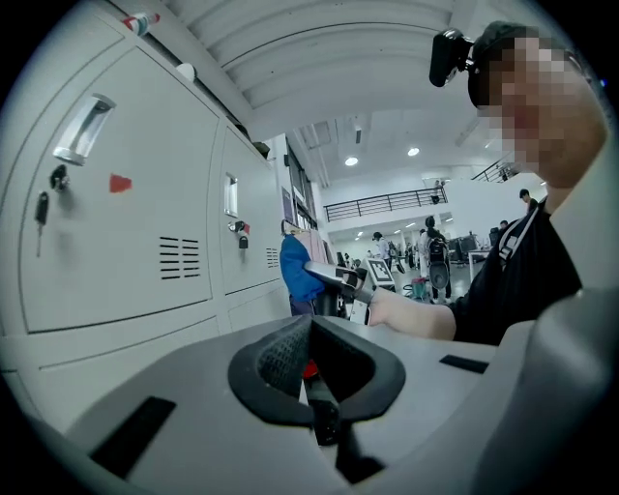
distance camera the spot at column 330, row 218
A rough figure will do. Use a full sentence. The camera depth at the spot at column 330, row 218 is 572 centimeters.
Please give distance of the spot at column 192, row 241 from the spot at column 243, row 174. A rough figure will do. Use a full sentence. A straight line from the spot at column 192, row 241 to the spot at column 243, row 174 would be 25 centimeters long.
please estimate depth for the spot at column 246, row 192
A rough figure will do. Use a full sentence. The distance from the camera to the spot at column 246, row 192 is 37 centimeters.
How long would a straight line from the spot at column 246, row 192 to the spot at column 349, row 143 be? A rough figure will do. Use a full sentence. A string stretched from the spot at column 246, row 192 to the spot at column 349, row 143 would measure 523 centimeters.
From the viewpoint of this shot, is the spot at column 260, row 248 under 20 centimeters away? no
